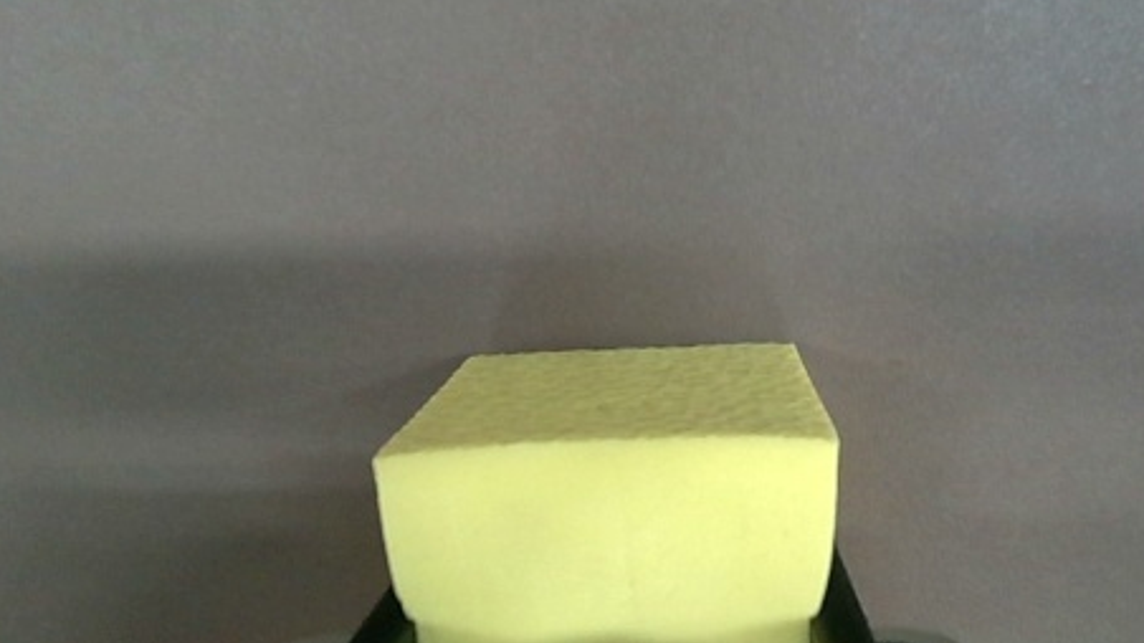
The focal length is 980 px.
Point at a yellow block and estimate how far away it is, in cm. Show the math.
Position in the image: (611, 517)
Edge pixels: (396, 583), (823, 583)
Apparent span = 823 - 396 = 427 px
True span ~ 5.4 cm
Depth = focal length * true span / apparent span = 980 * 5.4 / 427 = 12.4 cm
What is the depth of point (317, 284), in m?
0.18
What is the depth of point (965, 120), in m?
0.18
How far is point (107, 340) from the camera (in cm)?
18.8
